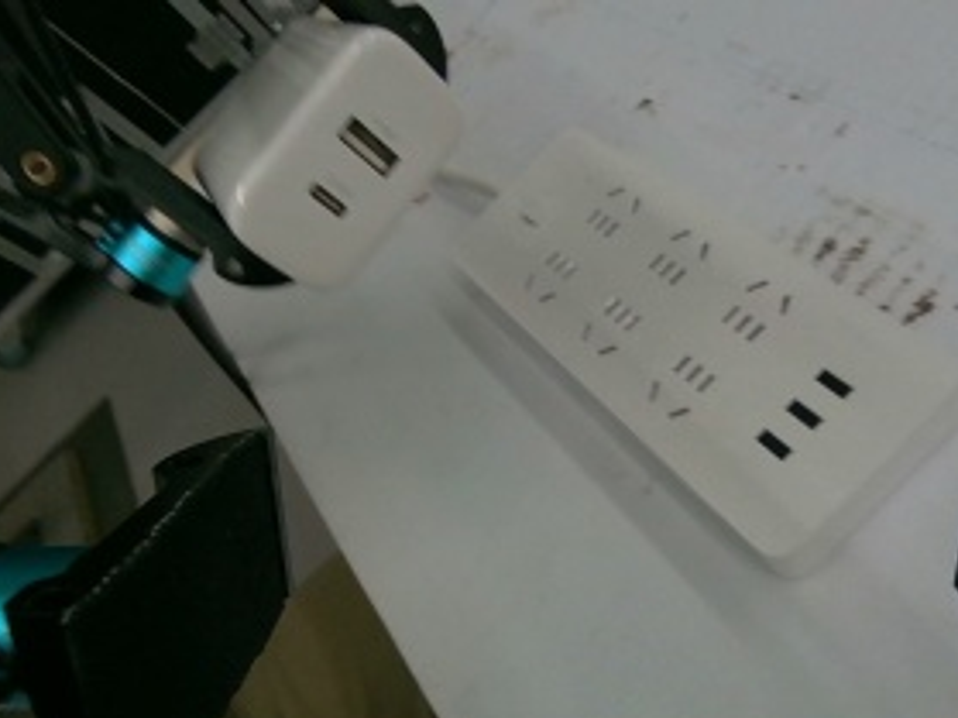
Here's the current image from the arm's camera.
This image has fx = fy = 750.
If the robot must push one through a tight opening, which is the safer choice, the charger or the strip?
the charger
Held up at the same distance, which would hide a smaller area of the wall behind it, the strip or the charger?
the charger
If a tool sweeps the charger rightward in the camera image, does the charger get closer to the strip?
yes
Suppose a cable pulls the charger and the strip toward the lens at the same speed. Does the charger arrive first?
yes
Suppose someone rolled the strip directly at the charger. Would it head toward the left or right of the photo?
left
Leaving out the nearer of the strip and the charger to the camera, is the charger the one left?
no
